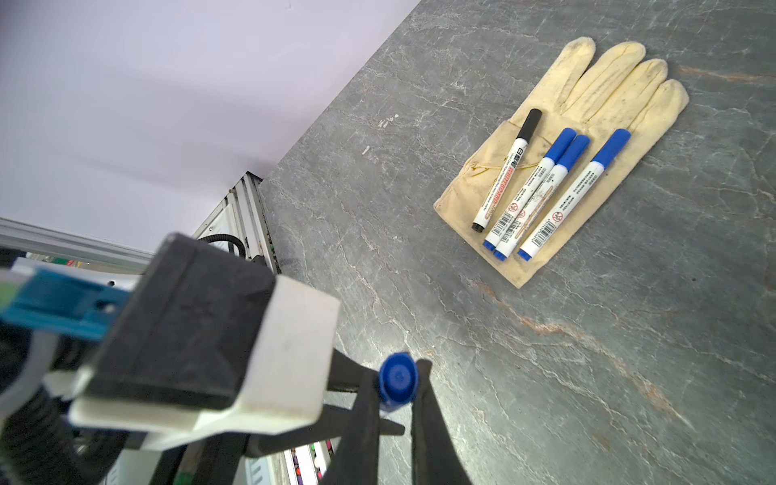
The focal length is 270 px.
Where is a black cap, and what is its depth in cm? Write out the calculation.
Pixel: (534, 115)
Edge pixels: (523, 138), (537, 109)
Size in the image = sqrt((537 - 523)**2 + (138 - 109)**2) = 32 px
True size ~ 3.4 cm
Distance = focal length * true size / size in the image = 270 * 3.4 / 32 = 28.7 cm
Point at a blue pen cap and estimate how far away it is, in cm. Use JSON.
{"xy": [621, 135], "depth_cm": 24.2}
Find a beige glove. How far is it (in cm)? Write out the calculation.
Pixel: (621, 95)
Edge pixels: (517, 109), (611, 192)
Size in the image = sqrt((611 - 517)**2 + (192 - 109)**2) = 125 px
True size ~ 13.1 cm
Distance = focal length * true size / size in the image = 270 * 13.1 / 125 = 28.3 cm
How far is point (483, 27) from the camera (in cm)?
39.3
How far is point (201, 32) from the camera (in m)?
0.42
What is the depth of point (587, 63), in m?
0.29
